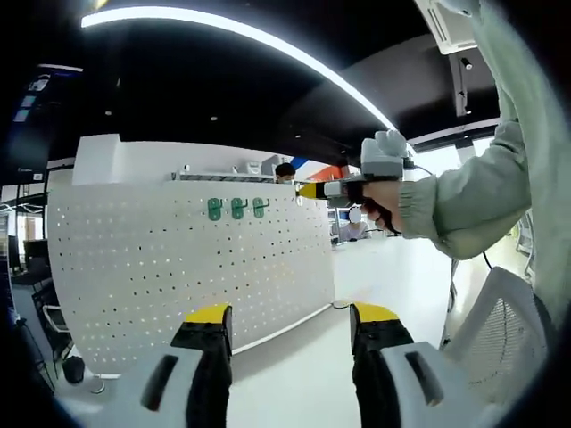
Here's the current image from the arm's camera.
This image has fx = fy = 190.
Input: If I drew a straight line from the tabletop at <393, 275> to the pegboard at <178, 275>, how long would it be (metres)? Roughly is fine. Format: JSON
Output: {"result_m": 0.8}
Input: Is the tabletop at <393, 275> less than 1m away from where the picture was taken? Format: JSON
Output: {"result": true}
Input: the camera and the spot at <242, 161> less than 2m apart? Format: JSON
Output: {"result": false}
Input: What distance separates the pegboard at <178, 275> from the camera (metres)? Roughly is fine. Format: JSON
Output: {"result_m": 0.3}
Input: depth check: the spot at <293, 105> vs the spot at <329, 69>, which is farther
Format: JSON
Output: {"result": "spot at <293, 105>"}
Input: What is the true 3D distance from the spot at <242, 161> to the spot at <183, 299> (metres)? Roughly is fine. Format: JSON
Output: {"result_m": 3.2}
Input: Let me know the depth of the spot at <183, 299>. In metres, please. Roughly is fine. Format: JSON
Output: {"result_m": 0.3}
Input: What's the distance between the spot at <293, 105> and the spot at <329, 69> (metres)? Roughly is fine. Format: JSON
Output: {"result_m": 1.2}
